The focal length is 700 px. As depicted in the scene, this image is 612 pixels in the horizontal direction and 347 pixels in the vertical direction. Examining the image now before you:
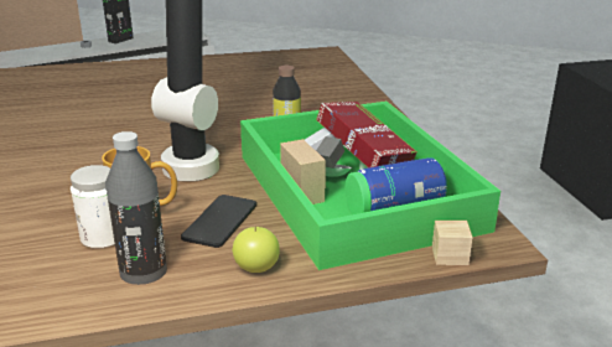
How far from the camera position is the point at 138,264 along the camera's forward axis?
967 mm

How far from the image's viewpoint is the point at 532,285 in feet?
6.762

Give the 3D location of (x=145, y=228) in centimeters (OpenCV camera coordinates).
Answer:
(-21.4, 7.4, 94.7)

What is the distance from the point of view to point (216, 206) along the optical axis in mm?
1162

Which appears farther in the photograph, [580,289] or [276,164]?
[580,289]

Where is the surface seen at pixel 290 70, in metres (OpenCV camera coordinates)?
(-0.029, -0.197, 1.360)

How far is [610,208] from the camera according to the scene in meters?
2.379

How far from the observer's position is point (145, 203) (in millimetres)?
932

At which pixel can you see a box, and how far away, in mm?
(305, 169), 1141 mm

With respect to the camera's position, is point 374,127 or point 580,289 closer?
point 374,127

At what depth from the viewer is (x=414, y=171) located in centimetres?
112.1

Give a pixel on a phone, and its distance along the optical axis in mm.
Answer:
(219, 221), 1119 mm

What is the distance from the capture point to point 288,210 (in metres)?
1.111

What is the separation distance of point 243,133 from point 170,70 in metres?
0.184

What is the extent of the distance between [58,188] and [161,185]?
0.174 metres

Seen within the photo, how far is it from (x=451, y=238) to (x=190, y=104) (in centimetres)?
48.9

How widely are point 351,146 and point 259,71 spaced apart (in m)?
0.636

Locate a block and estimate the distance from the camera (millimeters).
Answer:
(331, 150), 1196 millimeters

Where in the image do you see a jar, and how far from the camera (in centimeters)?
[92, 206], 102.4 centimeters

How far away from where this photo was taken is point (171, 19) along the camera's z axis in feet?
3.819
